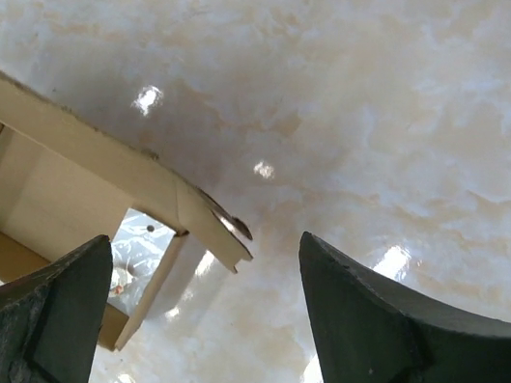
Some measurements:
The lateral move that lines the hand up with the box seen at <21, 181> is 17 cm left.
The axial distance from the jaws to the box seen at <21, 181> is 14 cm.
